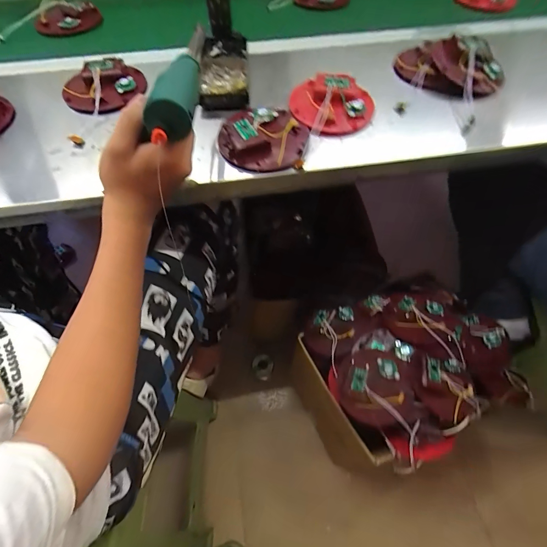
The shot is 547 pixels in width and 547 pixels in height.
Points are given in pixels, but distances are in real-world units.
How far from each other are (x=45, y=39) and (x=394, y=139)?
2.254 ft

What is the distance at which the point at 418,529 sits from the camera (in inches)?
37.48

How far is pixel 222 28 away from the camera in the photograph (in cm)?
49.2

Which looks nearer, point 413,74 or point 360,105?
point 360,105

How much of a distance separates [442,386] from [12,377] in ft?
1.894

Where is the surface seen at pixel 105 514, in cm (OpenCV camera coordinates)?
(-18.2, 26.0, 34.1)

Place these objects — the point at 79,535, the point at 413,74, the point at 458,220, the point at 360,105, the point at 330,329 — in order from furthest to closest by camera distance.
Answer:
1. the point at 458,220
2. the point at 330,329
3. the point at 413,74
4. the point at 360,105
5. the point at 79,535

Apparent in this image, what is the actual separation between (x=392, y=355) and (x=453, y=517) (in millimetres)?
718

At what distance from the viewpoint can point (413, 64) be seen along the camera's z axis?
0.487 m

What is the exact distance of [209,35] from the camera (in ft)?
1.655

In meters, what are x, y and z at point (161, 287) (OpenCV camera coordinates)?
(-0.157, 0.020, 0.441)

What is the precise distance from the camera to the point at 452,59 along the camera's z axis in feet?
1.535

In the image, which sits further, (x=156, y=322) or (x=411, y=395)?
(x=411, y=395)

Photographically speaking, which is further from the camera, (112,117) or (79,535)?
(112,117)

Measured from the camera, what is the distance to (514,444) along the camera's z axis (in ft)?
2.978

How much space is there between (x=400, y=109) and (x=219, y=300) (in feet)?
1.498

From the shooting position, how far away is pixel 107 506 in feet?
1.118

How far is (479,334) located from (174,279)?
55.3 cm

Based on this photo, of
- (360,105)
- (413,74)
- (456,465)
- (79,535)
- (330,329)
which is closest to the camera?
(79,535)

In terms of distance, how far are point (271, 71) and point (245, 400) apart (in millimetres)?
852

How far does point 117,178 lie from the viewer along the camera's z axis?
1.052 feet

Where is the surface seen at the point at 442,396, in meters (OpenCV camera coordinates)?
(0.272, 0.198, 0.508)

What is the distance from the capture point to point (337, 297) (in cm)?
78.2
